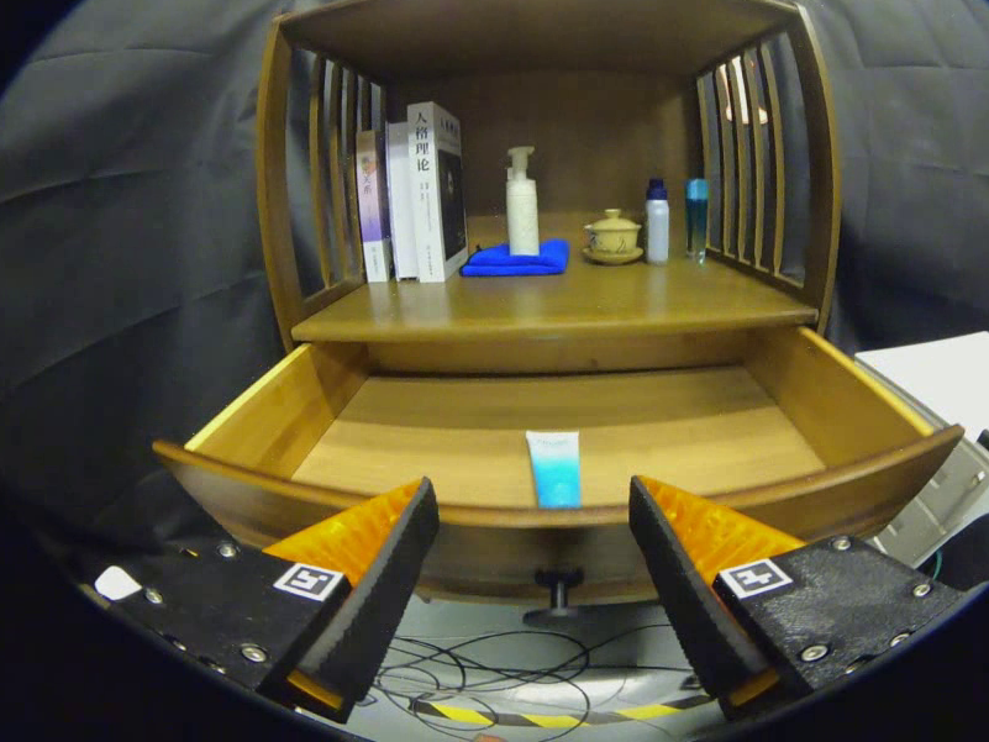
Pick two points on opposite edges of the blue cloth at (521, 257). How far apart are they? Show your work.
True size ≈ 13.4 cm
Edge pixels: (469, 259), (568, 256)
Size in pixels = √((568 - 469)² + (259 - 256)²) = 99 px
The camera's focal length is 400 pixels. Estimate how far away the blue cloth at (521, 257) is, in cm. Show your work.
Distance from the camera = focal length · true size / size in pixels = 400 · 13.4 / 99 = 54.1 cm
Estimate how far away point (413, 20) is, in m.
0.316
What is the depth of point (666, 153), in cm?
61.1
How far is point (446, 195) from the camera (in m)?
0.523
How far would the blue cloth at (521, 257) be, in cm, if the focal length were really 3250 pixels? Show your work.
Distance from the camera = focal length · true size / size in pixels = 3250 · 13.4 / 99 = 439.9 cm
